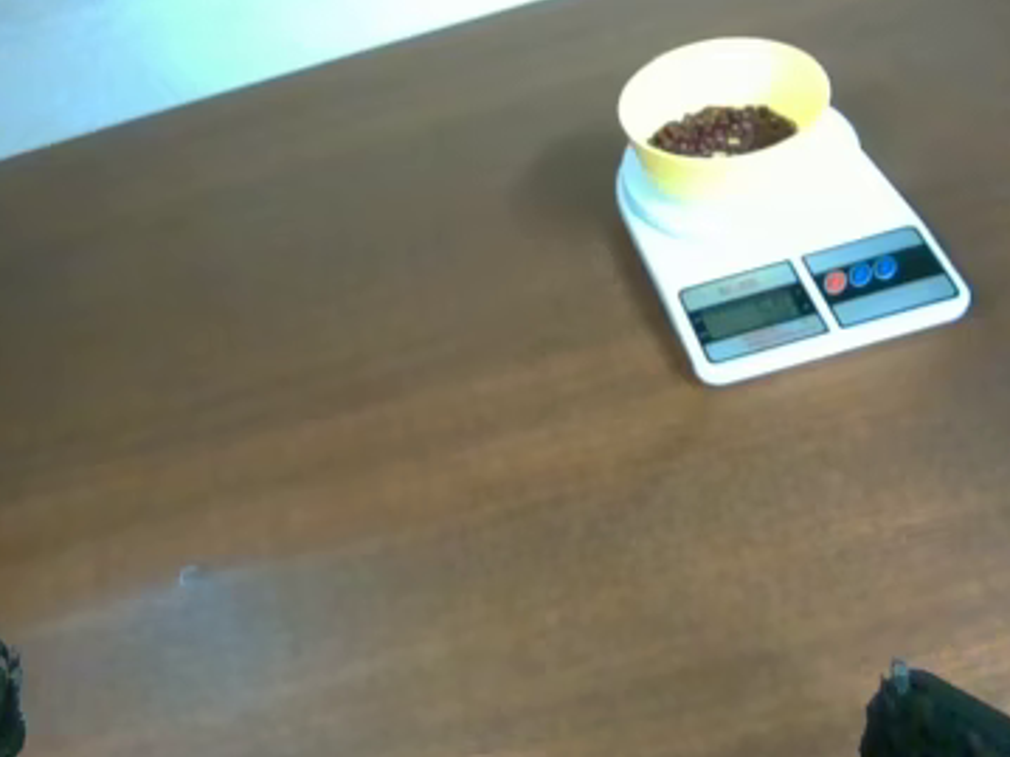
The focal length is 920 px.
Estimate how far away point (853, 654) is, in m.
0.398
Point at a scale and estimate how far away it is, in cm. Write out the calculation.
Position in the image: (803, 271)
Edge pixels: (650, 275), (907, 203)
Apparent size = √((907 - 650)² + (275 - 203)²) = 267 px
Real size ≈ 15.6 cm
Depth = focal length × real size / apparent size = 920 × 15.6 / 267 = 53.8 cm
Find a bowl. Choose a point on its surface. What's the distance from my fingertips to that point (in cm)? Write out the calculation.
Where the fingertips would meet: pixel (448, 710), depth ≈ 9.5 cm
Bowl: pixel (727, 71), depth ≈ 57.4 cm
Ahead = object depth - fingertip depth = 57.4 - 9.5 = 47.9 cm
Right of the fingertips ≈ 17.0 cm
Down from the fingertips ≈ -23.2 cm
Total distance = √(ahead² + right² + down²) = √(47.9² + 17.0² + (-23.2)²) = 55.9 cm
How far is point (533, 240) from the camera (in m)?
0.615
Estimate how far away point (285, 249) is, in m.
0.666
